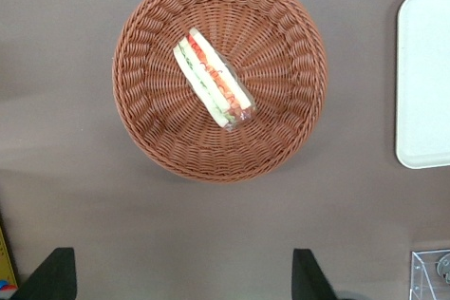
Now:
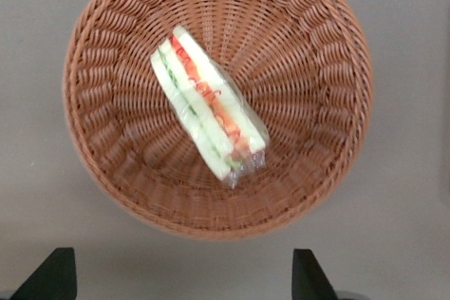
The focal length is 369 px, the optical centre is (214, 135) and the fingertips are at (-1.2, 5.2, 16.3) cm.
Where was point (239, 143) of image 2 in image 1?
[234, 103]
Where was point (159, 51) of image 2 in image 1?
[179, 45]
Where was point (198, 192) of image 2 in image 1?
[205, 150]
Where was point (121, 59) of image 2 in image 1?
[151, 51]
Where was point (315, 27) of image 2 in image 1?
[288, 29]
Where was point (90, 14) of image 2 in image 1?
[134, 19]
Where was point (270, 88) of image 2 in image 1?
[257, 73]
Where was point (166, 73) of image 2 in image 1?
[184, 60]
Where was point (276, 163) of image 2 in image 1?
[262, 129]
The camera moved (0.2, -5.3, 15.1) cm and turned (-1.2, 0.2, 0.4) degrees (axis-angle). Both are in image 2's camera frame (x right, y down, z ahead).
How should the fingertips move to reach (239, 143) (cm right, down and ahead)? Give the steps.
In image 1: (234, 103)
Lens distortion: small
Corrected for the turn = (234, 103) rotated by (1.2, -0.2, -0.4) degrees = (232, 95)
Disparity in y = 95 − 143 = -48 px
Pixels from centre = 95 − 135 = -40 px
Depth = (focal length × move down − pixels from centre × move ahead) ÷ disparity = (369 × (-5.3) − (-40) × 15.1) ÷ (-48) = (-1955.7 − (-604)) ÷ (-48) = -1351.7 ÷ (-48) = 28.2 cm
Right of the camera = (x − centre x) × depth ÷ focal length = (239 − 214) × 28.2 ÷ 369 = 1.9 cm
Down from the camera = (y − centre y) × depth ÷ focal length = (143 − 135) × 28.2 ÷ 369 = 0.6 cm
From the fingertips = (right, down, depth) − fingertips = (1.9, 0.6, 28.2) − (-1.2, 5.2, 16.3) = (3.1, -4.6, 11.9) cm
Would closing now pinch that exact spot? no
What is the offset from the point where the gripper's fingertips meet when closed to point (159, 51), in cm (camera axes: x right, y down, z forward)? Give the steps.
In image 1: (179, 45)
Lens distortion: small
Corrected for the turn = (179, 45) rotated by (1.2, -0.2, -0.4) degrees = (177, 37)
Disparity in x = 177 − 159 = 18 px
Pixels from centre = 177 − 214 = -37 px
Depth = (focal length × move right − pixels from centre × move ahead) ÷ disparity = (369 × 0.2 − (-37) × 15.1) ÷ 18 = (73.8 − (-558.7)) ÷ 18 = 632.5 ÷ 18 = 35.1 cm
Right of the camera = (x − centre x) × depth ÷ focal length = (159 − 214) × 35.1 ÷ 369 = -5.2 cm
Down from the camera = (y − centre y) × depth ÷ focal length = (51 − 135) × 35.1 ÷ 369 = -8.0 cm
From the fingertips = (right, down, depth) − fingertips = (-5.2, -8.0, 35.1) − (-1.2, 5.2, 16.3) = (-4.0, -13.2, 18.8) cm
Would closing now pinch that exact spot? no
